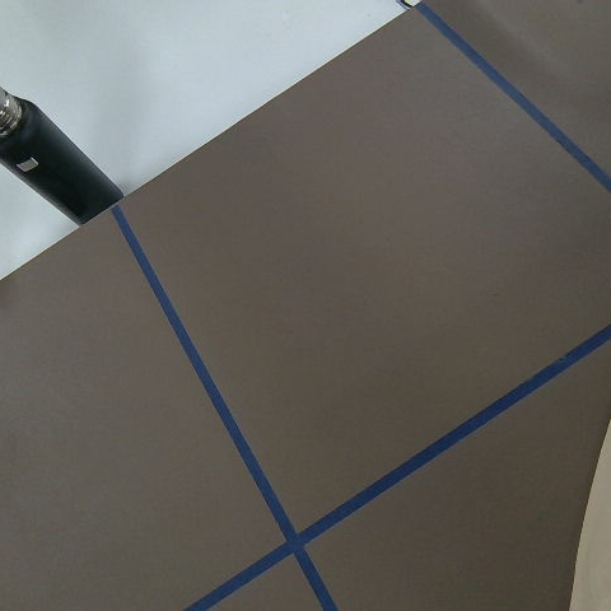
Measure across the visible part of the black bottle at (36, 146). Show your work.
Physical size ≈ 6.6 cm
Edge pixels: (12, 171), (56, 127)
Apparent size = √((56 − 12)² + (171 − 127)²) = 62 px
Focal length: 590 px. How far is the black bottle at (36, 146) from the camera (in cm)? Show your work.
Distance = focal length × physical size / apparent size = 590 × 6.6 / 62 = 62.8 cm
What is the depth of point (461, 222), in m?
0.55
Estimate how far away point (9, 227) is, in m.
0.75
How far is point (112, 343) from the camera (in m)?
0.59
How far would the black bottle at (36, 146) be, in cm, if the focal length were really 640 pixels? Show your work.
Distance = focal length × physical size / apparent size = 640 × 6.6 / 62 = 68.1 cm
